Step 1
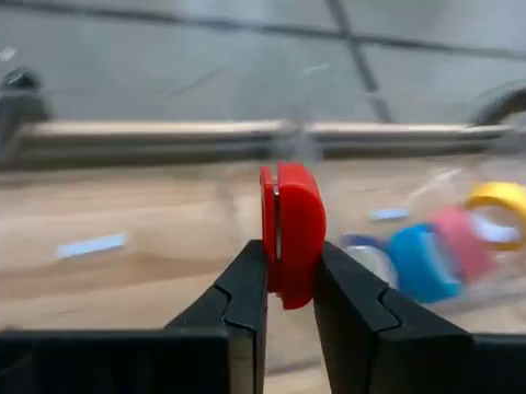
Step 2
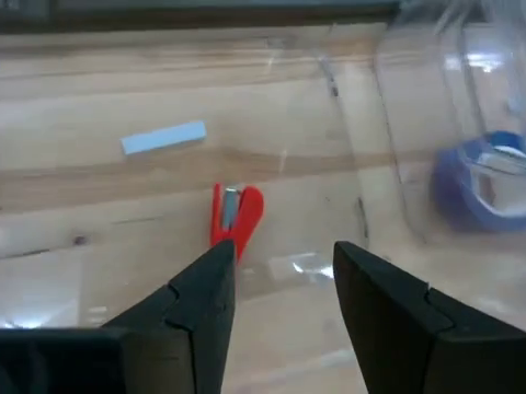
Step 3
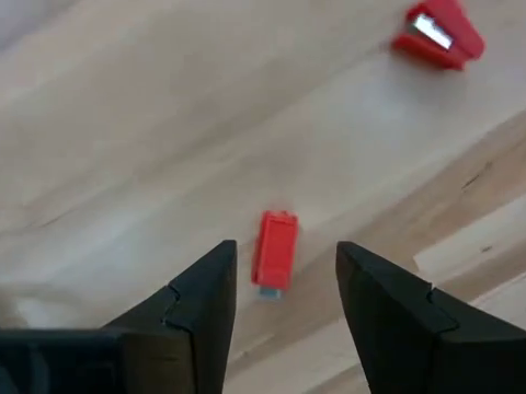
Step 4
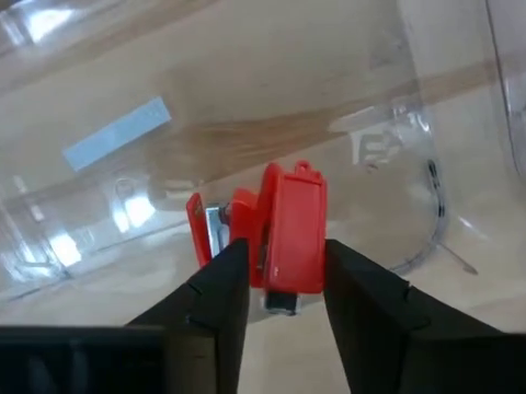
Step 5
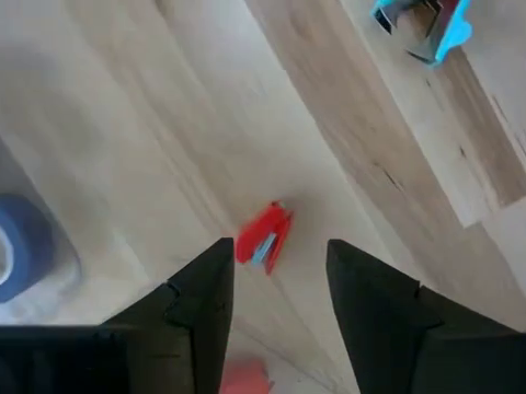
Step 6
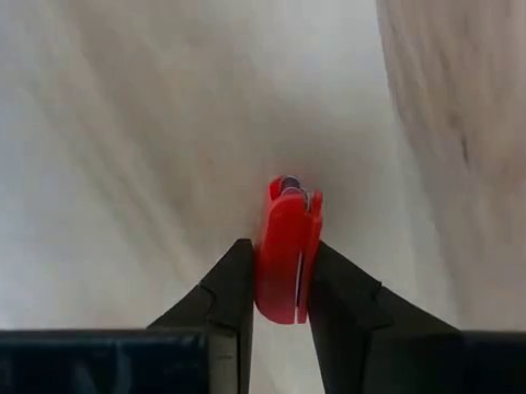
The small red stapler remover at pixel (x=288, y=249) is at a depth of 4 inches.
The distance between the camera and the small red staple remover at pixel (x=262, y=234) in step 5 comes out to 8 inches.
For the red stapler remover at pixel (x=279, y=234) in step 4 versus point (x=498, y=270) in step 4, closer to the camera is the red stapler remover at pixel (x=279, y=234) in step 4.
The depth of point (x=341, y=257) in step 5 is 4 inches.
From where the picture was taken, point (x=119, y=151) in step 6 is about 4 inches away.
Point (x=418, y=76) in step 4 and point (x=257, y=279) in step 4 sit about 4 inches from each other.
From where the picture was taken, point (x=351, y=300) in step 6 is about 3 inches away.
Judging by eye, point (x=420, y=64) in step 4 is 5 inches from the camera.
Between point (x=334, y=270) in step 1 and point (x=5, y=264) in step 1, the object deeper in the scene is point (x=5, y=264) in step 1.
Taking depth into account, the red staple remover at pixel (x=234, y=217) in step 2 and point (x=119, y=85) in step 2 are 4 inches apart.
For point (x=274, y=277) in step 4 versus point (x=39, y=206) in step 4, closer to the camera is point (x=274, y=277) in step 4.
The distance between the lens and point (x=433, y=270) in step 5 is 8 inches.
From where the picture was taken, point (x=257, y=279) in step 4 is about 4 inches away.
